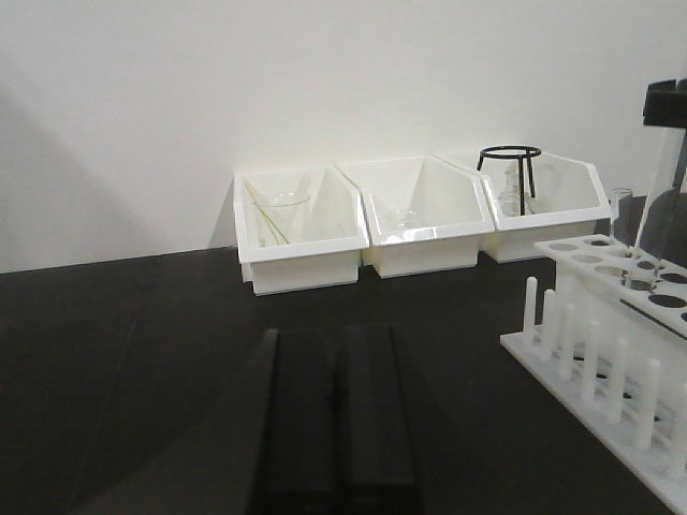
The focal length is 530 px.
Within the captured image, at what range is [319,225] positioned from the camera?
29.82 inches

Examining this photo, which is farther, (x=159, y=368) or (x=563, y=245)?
(x=159, y=368)

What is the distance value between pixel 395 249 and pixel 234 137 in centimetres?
31.1

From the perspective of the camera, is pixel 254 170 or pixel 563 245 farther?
pixel 254 170

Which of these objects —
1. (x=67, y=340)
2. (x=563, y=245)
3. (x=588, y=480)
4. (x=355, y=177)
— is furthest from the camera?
(x=355, y=177)

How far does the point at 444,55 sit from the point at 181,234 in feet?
1.604

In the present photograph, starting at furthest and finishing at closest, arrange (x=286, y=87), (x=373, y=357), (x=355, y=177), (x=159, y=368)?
(x=355, y=177) > (x=286, y=87) > (x=159, y=368) > (x=373, y=357)

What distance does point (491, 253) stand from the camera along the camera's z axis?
70.6cm

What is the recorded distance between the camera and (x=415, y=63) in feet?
2.653

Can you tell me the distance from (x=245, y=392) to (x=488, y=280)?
23.31 inches

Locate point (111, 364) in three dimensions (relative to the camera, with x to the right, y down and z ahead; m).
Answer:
(-0.215, 0.127, 0.522)

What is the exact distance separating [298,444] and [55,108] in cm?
78.7

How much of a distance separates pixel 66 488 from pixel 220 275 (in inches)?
14.72

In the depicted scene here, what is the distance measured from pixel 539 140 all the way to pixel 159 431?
2.421 ft

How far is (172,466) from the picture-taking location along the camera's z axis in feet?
0.229

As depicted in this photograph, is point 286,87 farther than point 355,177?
No

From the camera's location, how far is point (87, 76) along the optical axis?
28.94 inches

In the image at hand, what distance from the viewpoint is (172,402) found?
456 millimetres

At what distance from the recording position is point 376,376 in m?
0.094

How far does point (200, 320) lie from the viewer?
0.600m

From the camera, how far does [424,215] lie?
845 mm

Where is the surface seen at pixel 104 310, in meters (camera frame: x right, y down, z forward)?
(-0.273, 0.091, 0.642)

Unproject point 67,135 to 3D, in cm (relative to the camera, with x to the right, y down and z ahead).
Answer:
(-37.2, -14.0, 75.3)
